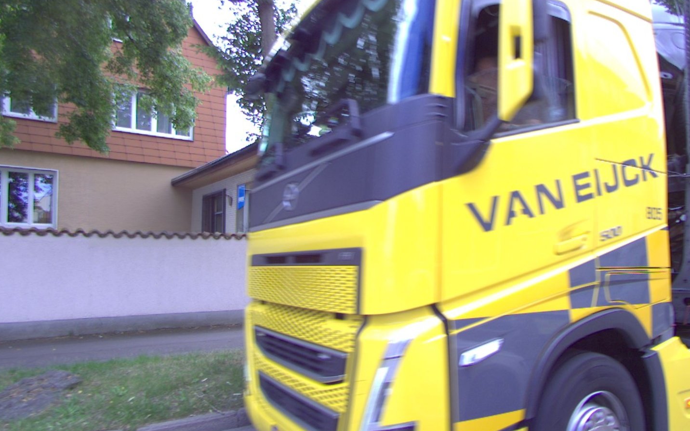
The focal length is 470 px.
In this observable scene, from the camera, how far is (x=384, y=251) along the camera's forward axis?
2.94 metres

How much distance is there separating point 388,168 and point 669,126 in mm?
1981

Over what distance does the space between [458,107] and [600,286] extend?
129cm

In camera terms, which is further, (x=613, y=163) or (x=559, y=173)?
(x=613, y=163)

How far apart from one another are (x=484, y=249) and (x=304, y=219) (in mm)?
1963

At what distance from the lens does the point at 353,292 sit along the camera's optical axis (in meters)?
3.15

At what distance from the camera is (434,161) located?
255 cm

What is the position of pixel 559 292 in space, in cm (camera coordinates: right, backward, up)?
(115, -249, -40)

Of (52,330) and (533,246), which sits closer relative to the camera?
(533,246)

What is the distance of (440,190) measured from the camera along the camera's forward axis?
2493 mm

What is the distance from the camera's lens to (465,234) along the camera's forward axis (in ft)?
7.87

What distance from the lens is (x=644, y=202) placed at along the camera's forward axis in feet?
9.68

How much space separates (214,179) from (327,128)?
44.3ft

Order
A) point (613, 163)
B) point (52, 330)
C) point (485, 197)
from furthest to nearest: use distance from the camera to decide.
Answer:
point (52, 330) → point (613, 163) → point (485, 197)

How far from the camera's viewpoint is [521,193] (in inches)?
96.3

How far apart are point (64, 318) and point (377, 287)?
7.17 m

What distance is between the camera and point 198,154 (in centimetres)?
1841

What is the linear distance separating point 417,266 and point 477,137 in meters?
0.73

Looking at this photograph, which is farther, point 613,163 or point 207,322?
point 207,322

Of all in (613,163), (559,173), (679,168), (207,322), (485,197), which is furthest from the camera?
(207,322)

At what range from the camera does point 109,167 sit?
16.9 meters

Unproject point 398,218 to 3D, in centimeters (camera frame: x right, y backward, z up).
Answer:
(32, -279, -2)

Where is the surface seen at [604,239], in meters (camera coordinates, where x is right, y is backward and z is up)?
(1.53, -2.73, -0.14)
